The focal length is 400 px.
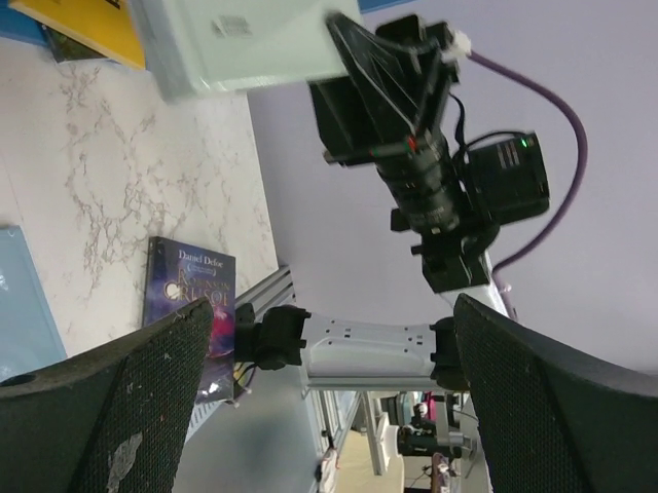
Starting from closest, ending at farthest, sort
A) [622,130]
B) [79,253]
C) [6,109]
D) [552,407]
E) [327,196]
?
[552,407] < [6,109] < [79,253] < [622,130] < [327,196]

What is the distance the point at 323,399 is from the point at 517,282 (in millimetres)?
580

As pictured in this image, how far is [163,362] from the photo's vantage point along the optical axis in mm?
106

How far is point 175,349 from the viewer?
0.114 m

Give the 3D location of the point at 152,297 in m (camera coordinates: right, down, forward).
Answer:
(-0.230, 0.062, 0.505)

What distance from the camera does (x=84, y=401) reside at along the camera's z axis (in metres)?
0.074

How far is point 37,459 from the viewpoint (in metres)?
0.063

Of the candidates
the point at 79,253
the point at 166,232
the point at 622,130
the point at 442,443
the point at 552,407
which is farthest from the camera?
the point at 442,443

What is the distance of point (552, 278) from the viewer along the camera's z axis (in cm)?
78.7

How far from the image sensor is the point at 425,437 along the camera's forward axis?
148.3 centimetres

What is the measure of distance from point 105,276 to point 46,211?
0.095 metres

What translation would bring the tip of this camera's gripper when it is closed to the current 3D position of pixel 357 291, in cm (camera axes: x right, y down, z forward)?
(5.2, 7.8, 76.5)

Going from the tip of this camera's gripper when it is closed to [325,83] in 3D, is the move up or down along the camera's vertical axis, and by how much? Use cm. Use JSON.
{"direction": "up", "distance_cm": 11.7}

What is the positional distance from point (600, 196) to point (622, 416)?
0.810 meters

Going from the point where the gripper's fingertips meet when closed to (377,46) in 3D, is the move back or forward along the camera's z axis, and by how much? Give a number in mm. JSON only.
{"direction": "forward", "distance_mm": 87}

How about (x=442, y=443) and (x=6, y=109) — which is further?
(x=442, y=443)

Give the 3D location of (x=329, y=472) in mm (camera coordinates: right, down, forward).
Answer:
(-14, 574, 1020)

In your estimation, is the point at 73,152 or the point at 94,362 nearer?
the point at 94,362

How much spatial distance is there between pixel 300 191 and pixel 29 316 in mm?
593

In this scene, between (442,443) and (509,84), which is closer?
(509,84)

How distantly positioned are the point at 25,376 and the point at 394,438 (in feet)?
5.430

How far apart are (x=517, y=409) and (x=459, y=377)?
50.1cm

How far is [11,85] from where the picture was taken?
37.5cm

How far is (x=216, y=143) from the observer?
700mm

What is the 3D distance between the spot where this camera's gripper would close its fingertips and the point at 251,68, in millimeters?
112

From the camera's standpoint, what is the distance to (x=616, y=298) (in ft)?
2.503

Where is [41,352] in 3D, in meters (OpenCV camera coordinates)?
(-0.275, 0.098, 0.373)
